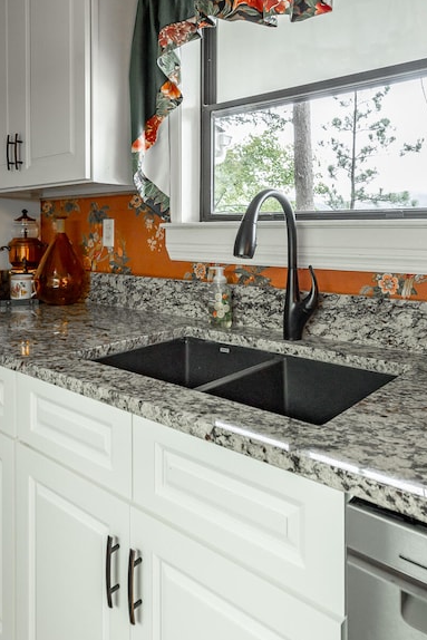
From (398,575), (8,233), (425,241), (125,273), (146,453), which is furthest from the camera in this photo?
(8,233)

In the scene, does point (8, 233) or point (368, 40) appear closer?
point (368, 40)

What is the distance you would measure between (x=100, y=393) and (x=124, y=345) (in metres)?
0.40

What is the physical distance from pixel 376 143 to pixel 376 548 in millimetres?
1155

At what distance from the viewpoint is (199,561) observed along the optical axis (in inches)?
39.7

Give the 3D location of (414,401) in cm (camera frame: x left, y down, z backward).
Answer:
(-38, 15, -98)

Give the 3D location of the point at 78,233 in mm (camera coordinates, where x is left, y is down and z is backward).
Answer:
(612, -406, -2392)

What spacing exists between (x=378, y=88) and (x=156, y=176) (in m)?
0.86

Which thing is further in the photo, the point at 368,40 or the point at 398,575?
the point at 368,40

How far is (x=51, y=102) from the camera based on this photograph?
6.09ft

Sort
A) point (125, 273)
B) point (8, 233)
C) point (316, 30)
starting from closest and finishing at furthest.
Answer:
point (316, 30), point (125, 273), point (8, 233)

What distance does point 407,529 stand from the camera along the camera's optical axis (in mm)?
696

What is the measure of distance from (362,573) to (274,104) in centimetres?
144

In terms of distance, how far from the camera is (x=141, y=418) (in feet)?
3.49

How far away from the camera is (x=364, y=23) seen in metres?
1.43

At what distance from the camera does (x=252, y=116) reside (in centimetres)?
177

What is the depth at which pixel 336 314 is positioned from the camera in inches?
57.3

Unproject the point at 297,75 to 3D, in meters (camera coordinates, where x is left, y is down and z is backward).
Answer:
(-0.28, -0.83, -1.62)

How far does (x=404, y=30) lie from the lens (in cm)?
135

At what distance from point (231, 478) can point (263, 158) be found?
1.19 m

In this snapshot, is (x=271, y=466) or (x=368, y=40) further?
(x=368, y=40)

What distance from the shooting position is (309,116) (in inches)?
63.8

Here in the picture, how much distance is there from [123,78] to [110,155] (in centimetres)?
30
